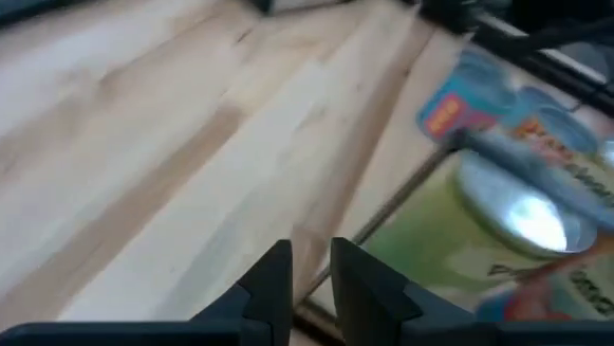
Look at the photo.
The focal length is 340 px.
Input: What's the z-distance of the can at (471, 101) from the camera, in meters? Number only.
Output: 0.306
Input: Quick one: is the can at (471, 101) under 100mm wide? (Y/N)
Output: Y
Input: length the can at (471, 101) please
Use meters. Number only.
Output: 0.090
